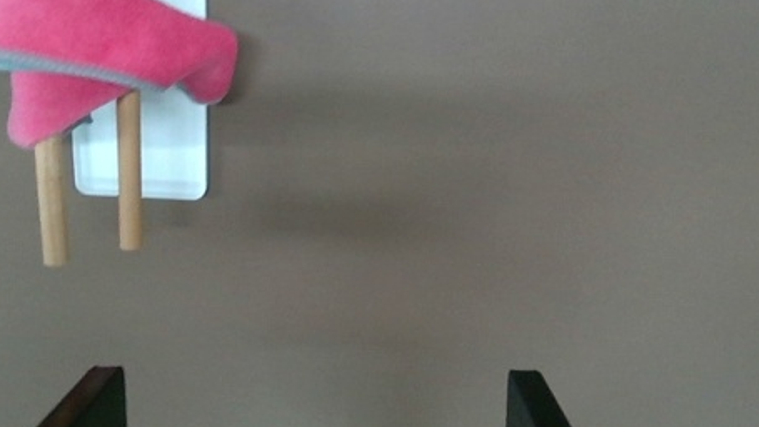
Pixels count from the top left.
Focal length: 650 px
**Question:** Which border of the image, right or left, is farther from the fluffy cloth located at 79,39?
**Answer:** Right.

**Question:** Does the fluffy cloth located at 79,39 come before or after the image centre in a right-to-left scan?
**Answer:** After.

